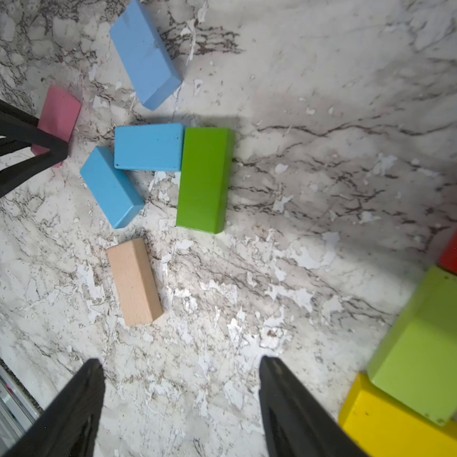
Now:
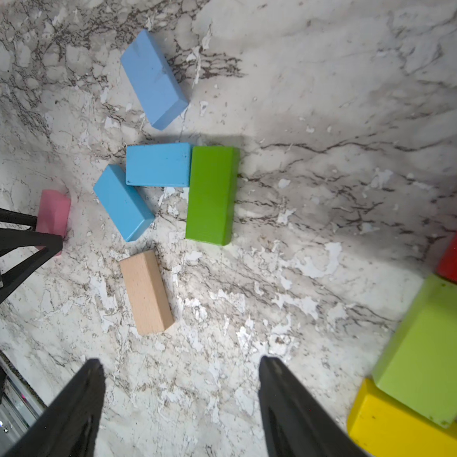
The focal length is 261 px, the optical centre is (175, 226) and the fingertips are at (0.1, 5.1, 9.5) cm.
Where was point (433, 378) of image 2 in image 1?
[430, 375]
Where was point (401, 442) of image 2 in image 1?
[395, 439]
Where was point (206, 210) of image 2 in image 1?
[198, 196]
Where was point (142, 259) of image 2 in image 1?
[131, 247]
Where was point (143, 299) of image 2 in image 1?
[131, 289]
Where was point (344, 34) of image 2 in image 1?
[350, 7]
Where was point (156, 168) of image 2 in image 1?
[146, 150]
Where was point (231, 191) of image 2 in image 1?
[225, 177]
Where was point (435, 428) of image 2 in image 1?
[430, 425]
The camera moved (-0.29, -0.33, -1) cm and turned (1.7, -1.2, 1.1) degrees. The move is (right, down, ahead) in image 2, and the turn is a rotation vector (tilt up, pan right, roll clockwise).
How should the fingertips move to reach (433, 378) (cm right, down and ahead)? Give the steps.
Same point in image 1: (430, 375)
Lens distortion: small
Without the rotation = (430, 375) rotated by (-1.7, 1.2, -1.1) degrees = (449, 384)
Disparity in x = 449 − 433 = 16 px
Pixels from centre = 449 − 175 = 274 px
Depth = (focal length × move right − pixels from centre × move ahead) ÷ disparity = (261 × (-0.29) − 274 × (-1)) ÷ 16 = (-75.69 − (-274)) ÷ 16 = 198.31 ÷ 16 = 12.4 cm
Right of the camera ≈ 12.3 cm
Down from the camera ≈ 6.8 cm
From the fingertips = (right, down, depth) − fingertips = (12.3, 6.8, 12.4) − (0.1, 5.1, 9.5) = (12.2, 1.7, 2.9) cm
If I closed now, would that point be between the fingertips? no
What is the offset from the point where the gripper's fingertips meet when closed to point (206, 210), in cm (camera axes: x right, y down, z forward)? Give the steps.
Same point in image 1: (198, 196)
Lens distortion: small
Without the rotation = (198, 196) rotated by (-1.7, 1.2, -1.1) degrees = (203, 203)
Disparity in y = 203 − 210 = -7 px, too small to triangulate
Depth by eye ≈ 17.6 cm
Right of the camera = (x − centre x) × depth ÷ focal length = (206 − 175) × 17.6 ÷ 261 = 2.1 cm
Down from the camera = (y − centre y) × depth ÷ focal length = (210 − 226) × 17.6 ÷ 261 = -1.1 cm
From the fingertips = (right, down, depth) − fingertips = (2.1, -1.1, 17.6) − (0.1, 5.1, 9.5) = (2.0, -6.2, 8.1) cm
If I closed now, would that point be between the fingertips? no
